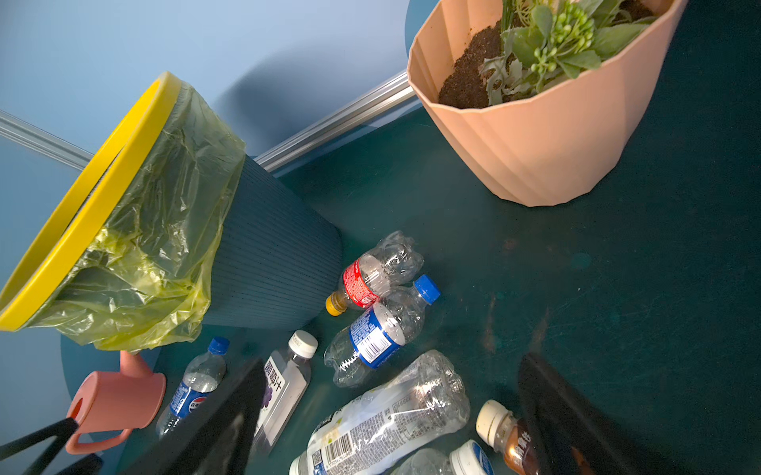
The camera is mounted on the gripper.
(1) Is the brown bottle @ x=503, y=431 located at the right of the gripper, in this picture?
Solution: yes
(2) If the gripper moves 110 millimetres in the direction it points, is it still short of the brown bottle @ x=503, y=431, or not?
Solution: no
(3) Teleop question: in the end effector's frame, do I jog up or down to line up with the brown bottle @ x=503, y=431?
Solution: down
